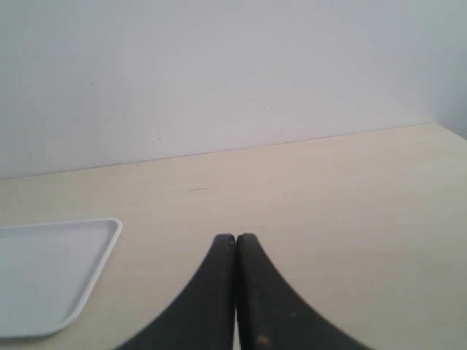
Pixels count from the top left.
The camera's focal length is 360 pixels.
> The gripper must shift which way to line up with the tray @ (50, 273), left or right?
Left, as far as I can tell.
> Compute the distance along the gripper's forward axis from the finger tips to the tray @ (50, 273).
26.6 centimetres in the pointing direction.
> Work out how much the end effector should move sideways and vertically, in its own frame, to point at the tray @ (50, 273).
Go 21.8 centimetres to the left and 20.7 centimetres down.
